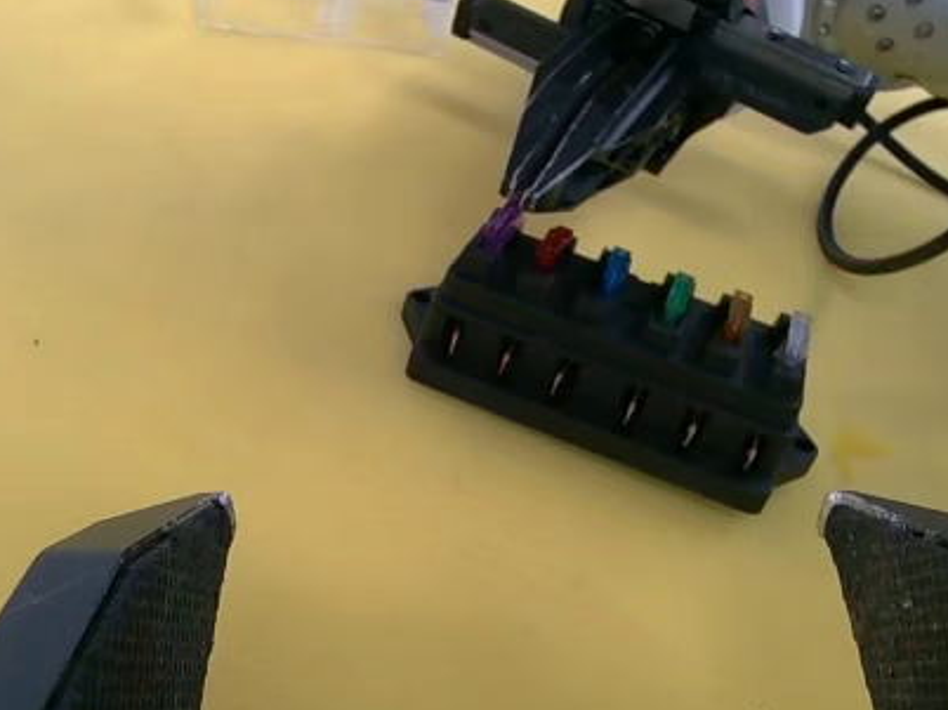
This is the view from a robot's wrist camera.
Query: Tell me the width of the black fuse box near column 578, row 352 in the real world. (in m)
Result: roughly 0.045 m
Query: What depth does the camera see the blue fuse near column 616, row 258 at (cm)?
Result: About 23.0 cm from the camera.
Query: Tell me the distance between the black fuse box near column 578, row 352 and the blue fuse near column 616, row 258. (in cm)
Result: 2.6 cm
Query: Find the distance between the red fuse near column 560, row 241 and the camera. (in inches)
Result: Somewhere near 9.1 in.
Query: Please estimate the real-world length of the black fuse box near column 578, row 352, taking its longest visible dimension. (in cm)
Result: Best guess, 9.3 cm.
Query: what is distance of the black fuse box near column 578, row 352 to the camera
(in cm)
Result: About 22.6 cm from the camera.
